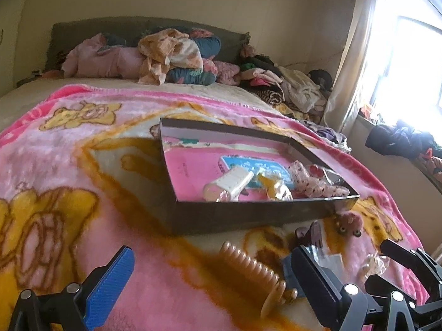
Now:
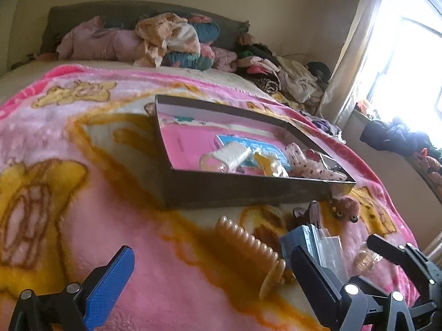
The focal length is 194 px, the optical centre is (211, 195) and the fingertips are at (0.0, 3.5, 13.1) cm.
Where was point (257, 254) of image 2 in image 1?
[259, 277]
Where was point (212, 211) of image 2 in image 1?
[216, 236]
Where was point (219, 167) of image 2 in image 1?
[222, 194]
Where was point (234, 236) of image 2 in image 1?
[237, 260]
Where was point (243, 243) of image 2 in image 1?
[246, 267]
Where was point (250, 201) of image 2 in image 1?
[253, 225]
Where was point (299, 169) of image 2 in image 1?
[302, 187]
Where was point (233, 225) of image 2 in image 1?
[236, 249]
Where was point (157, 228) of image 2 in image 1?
[165, 254]
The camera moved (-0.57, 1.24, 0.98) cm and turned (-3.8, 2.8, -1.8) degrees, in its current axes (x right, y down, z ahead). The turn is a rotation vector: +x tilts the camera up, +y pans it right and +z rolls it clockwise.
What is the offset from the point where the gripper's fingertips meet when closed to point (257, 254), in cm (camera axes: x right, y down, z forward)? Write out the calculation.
Match in image 1: (259, 277)
Lens distortion: too large to triangulate
Depth ≈ 13.6 cm
Right of the camera ≈ 3.4 cm
Down from the camera ≈ 4.4 cm
From the fingertips = (right, down, depth) − fingertips = (3.4, 4.4, 13.6) − (0.0, 3.5, 13.1) = (3.4, 0.9, 0.5) cm
Would the fingertips close on that exact spot? maybe
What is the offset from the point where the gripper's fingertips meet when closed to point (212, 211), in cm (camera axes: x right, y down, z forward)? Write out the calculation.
Match in image 1: (216, 236)
Lens distortion: small
Without the rotation = (216, 236) rotated by (3.8, -2.8, 1.8) degrees = (205, 223)
Parallax in y = 223 − 211 = 12 px
Pixels from centre = 223 − 195 = 28 px
Depth = (focal length × move down − pixels from centre × move ahead) ÷ parallax = (194 × 1.24 − 28 × 0.98) ÷ 12 = (240.56 − 27.44) ÷ 12 = 213.12 ÷ 12 = 17.8 cm
Right of the camera = (x − centre x) × depth ÷ focal length = (212 − 211) × 17.8 ÷ 194 = 0.1 cm
Down from the camera = (y − centre y) × depth ÷ focal length = (211 − 195) × 17.8 ÷ 194 = 1.5 cm
From the fingertips = (right, down, depth) − fingertips = (0.1, 1.5, 17.8) − (0.0, 3.5, 13.1) = (0.1, -2.0, 4.7) cm
Would the fingertips close on that exact spot? no
